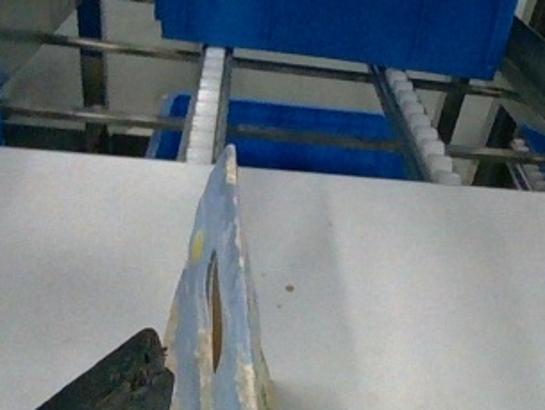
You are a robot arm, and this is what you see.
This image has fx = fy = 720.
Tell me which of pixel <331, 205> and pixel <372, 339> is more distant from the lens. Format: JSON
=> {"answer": "pixel <331, 205>"}
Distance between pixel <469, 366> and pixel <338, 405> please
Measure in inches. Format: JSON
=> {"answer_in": 3.3}
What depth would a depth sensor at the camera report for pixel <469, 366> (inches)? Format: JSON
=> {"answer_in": 16.0}
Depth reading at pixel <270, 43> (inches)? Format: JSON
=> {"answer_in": 36.3}
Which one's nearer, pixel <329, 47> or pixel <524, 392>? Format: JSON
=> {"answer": "pixel <524, 392>"}
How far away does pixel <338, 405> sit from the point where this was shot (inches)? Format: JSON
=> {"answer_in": 15.0}
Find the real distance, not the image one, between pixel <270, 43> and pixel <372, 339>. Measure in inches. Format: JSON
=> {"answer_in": 23.0}
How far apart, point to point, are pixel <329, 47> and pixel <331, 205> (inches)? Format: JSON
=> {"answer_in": 18.6}
